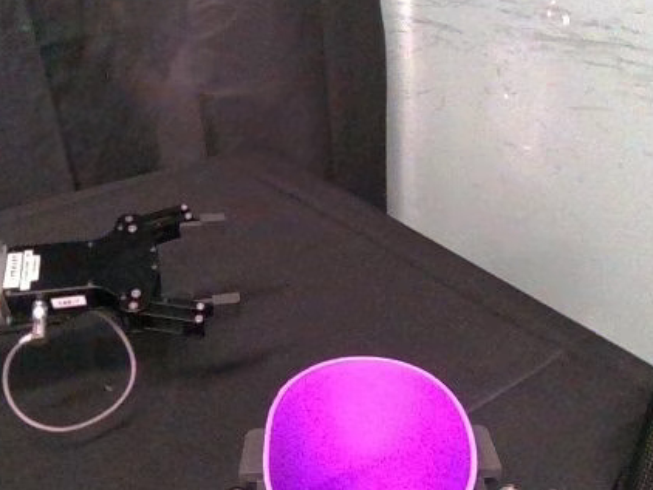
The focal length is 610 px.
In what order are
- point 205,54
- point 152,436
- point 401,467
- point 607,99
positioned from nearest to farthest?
point 401,467
point 152,436
point 607,99
point 205,54

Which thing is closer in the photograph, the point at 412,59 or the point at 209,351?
the point at 209,351

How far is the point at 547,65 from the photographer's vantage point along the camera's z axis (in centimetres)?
79.3

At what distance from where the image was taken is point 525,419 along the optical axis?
1.394ft

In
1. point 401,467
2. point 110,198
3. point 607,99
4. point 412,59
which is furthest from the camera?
point 412,59

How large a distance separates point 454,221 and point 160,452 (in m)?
0.744

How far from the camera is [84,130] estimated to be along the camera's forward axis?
2.608 feet

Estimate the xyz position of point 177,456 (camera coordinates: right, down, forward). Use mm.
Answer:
(-101, 143, 407)

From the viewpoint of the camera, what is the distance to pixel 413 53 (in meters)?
1.014

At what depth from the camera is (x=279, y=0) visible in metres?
0.842

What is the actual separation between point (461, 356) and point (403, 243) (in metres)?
0.190

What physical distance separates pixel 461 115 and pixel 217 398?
66.5 centimetres

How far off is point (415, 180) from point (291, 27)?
0.380 m

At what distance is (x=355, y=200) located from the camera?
75.3 cm

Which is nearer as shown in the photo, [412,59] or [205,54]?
[205,54]

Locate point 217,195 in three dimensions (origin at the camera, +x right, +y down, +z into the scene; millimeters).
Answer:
(-139, -63, 779)

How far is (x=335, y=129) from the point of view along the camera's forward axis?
95.8cm

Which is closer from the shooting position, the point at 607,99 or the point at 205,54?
the point at 607,99

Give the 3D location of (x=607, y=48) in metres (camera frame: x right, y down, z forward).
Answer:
(0.328, -0.229, 0.713)

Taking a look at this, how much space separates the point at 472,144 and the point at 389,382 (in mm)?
846

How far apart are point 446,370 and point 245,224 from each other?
0.322 m

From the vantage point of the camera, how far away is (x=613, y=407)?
1.414 feet

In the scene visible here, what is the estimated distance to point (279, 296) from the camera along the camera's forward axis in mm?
574
